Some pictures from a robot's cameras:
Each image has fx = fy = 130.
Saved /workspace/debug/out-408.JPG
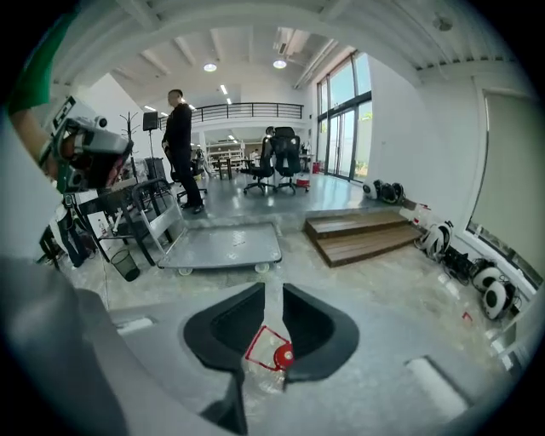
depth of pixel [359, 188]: 9 ft
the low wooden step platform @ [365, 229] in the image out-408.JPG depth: 5 ft
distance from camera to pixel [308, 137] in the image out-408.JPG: 18 ft
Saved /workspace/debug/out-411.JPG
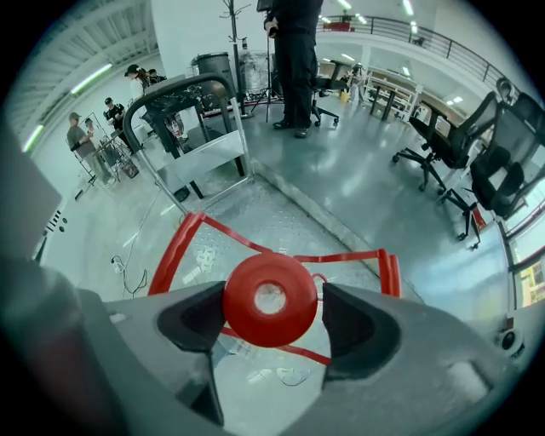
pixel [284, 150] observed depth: 3 ft
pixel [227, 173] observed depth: 4 ft
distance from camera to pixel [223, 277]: 2 ft
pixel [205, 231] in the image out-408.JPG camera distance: 4 ft
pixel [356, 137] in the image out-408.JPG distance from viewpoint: 10 ft
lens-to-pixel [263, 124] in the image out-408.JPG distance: 17 ft
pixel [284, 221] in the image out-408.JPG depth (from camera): 5 ft
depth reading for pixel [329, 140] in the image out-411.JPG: 3 ft
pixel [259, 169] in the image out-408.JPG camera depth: 7 ft
